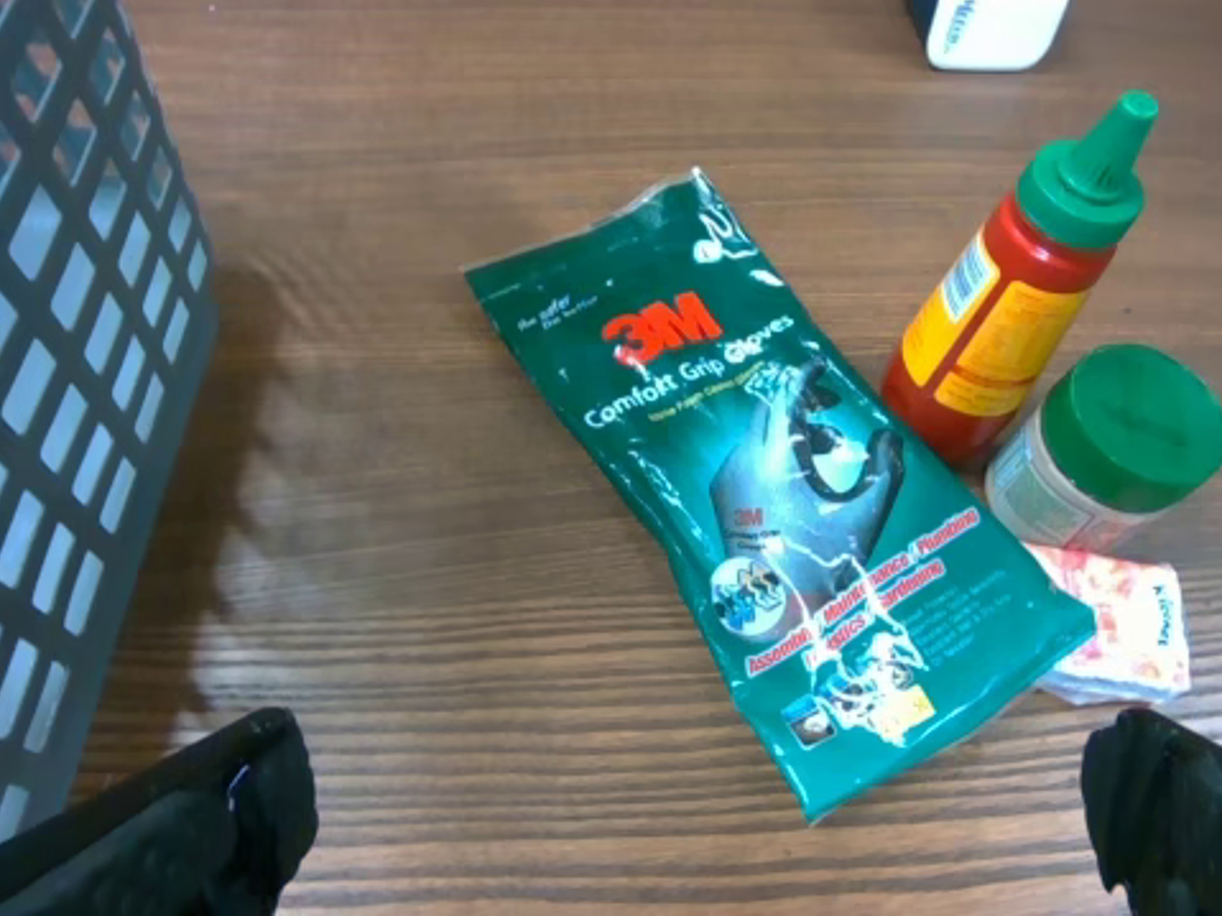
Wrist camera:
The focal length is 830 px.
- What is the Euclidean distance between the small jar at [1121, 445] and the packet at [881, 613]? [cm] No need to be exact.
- The actual distance between the small jar at [1121, 445] and the packet at [881, 613] is close to 11 centimetres.
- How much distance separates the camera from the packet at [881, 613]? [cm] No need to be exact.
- The packet at [881, 613] is at a depth of 32 centimetres.
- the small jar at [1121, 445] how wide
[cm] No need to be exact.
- In reality, the small jar at [1121, 445] is 6 centimetres wide.
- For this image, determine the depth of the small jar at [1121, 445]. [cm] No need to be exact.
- Seen from the camera, the small jar at [1121, 445] lies at a depth of 31 centimetres.
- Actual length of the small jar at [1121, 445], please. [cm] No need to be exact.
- The maximum extent of the small jar at [1121, 445] is roughly 9 centimetres.
